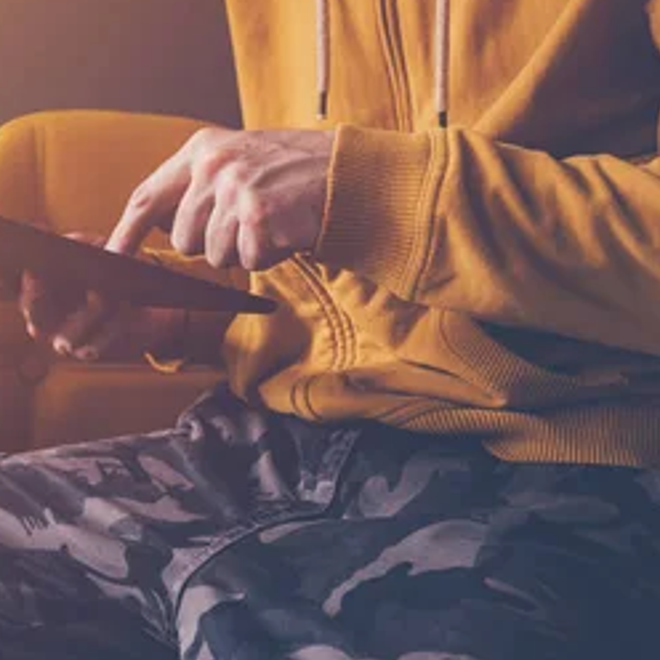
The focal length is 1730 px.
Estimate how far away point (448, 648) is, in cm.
79.2
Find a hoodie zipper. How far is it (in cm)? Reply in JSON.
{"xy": [387, 1], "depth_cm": 107.2}
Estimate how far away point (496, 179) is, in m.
0.860
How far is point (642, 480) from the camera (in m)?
0.889
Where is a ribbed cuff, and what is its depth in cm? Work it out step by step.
Pixel: (379, 203)
Edges: (373, 280), (389, 131)
Apparent span = sqrt((389 - 373)^2 + (280 - 131)^2) = 150 px
Physical span: about 7.5 cm
Depth = focal length * physical span / apparent span = 1730 * 7.5 / 150 = 86.5 cm
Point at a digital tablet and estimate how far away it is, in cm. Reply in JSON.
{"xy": [70, 262], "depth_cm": 90.0}
